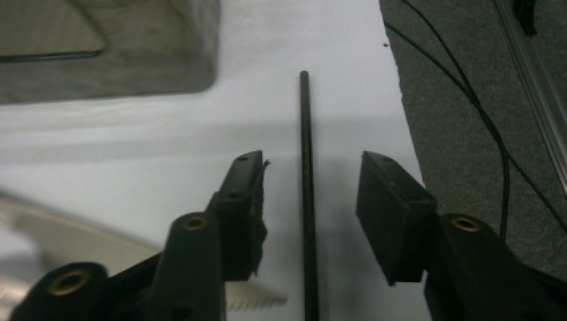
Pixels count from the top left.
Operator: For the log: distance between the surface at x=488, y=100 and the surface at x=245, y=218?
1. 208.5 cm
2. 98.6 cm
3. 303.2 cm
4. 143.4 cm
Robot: 2.
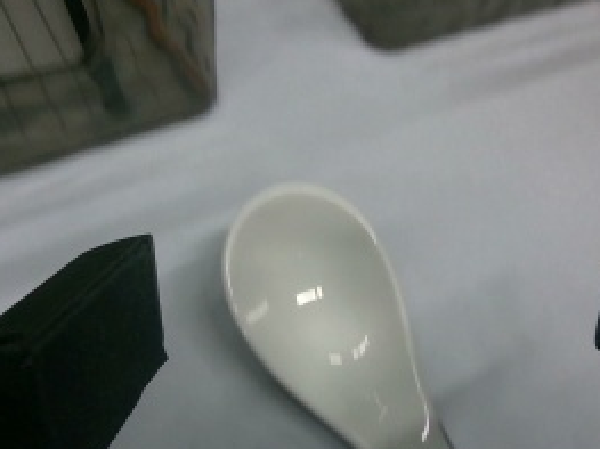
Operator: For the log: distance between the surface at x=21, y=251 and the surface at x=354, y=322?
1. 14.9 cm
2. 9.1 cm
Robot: 2.
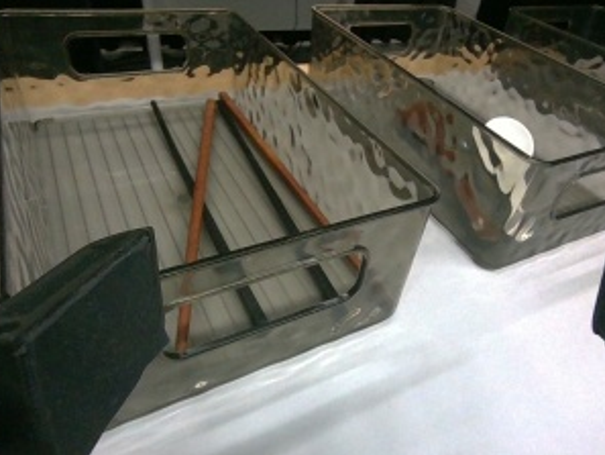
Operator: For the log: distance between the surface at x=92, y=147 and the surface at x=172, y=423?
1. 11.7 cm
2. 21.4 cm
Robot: 2.
